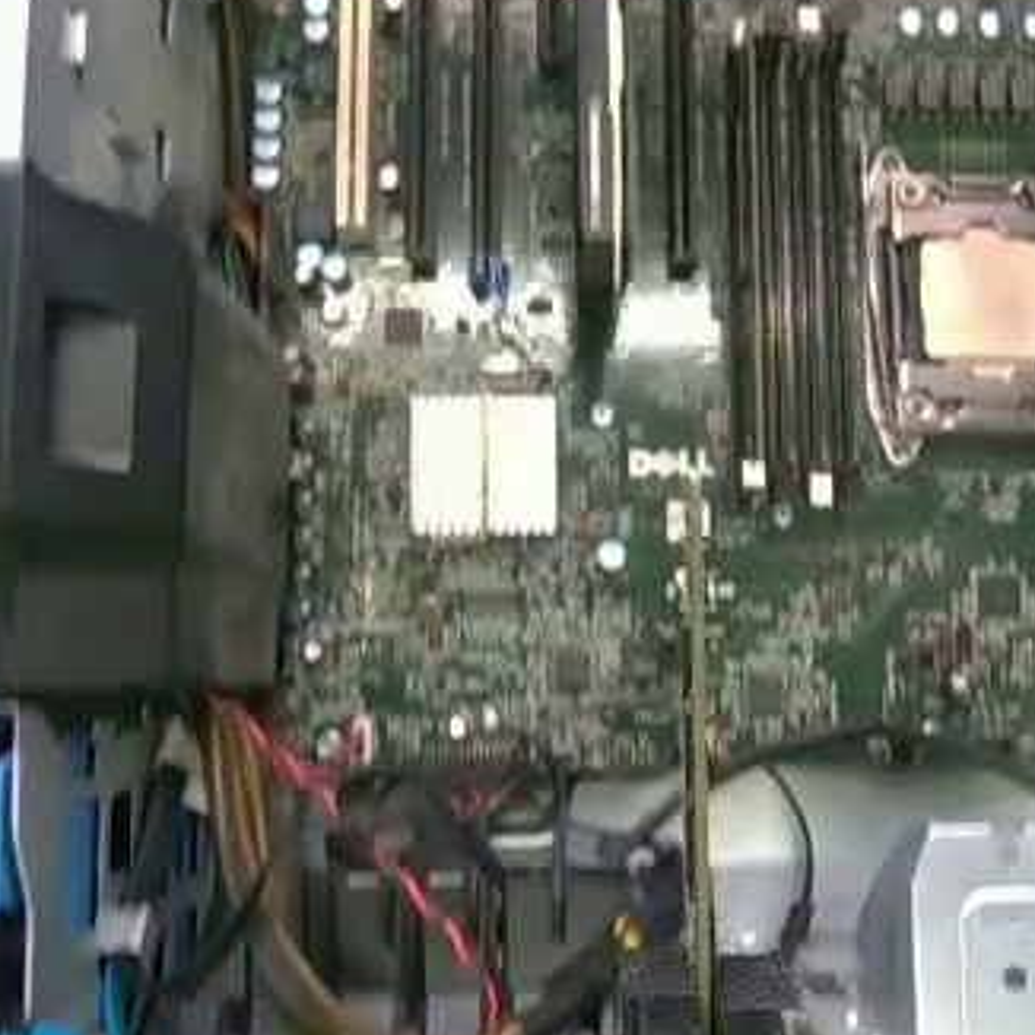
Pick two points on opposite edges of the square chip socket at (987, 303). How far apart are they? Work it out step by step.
Actual span ≈ 8.4 cm
Edge pixels: (984, 176), (991, 433)
Apparent span = √((991 - 984)² + (433 - 176)²) = 257 px
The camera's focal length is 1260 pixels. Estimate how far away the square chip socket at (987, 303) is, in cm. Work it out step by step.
Depth = focal length · actual span / apparent span = 1260 · 8.4 / 257 = 41.2 cm
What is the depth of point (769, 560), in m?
0.389
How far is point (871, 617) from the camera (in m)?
0.389
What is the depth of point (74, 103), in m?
0.271
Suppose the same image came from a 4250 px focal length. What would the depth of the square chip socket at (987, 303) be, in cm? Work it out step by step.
Depth = focal length · actual span / apparent span = 4250 · 8.4 / 257 = 138.9 cm
